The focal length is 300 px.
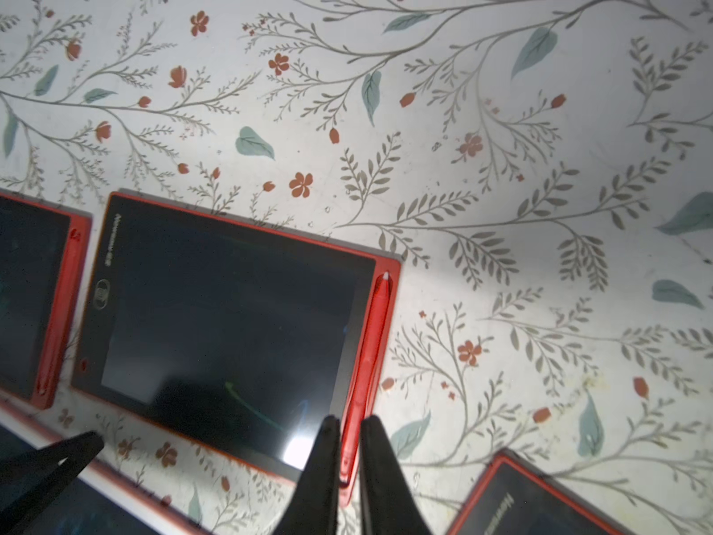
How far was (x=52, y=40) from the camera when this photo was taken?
9.72 inches

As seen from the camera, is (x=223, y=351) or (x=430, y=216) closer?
(x=430, y=216)

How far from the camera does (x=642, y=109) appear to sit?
161 mm

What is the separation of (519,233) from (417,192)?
62 millimetres

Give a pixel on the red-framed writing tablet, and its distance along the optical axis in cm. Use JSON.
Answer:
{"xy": [227, 333], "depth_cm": 20.3}

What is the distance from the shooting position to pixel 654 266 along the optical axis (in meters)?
0.16

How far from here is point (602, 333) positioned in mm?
162

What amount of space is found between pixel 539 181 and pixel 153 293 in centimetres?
26.2

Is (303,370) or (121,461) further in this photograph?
(121,461)

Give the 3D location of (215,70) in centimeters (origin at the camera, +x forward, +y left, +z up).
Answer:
(21.4, 10.1, 13.3)

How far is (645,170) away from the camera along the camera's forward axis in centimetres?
16.0

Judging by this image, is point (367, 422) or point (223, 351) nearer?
point (367, 422)

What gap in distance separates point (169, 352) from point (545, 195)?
259mm

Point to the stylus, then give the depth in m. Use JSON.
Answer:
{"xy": [371, 343], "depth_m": 0.181}

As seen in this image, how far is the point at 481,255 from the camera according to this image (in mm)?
175

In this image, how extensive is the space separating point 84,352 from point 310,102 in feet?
0.78

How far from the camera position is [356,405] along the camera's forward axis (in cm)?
18.2

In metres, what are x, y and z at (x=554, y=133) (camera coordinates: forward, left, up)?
(0.169, -0.112, 0.071)

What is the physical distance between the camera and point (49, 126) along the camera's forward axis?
0.24 m
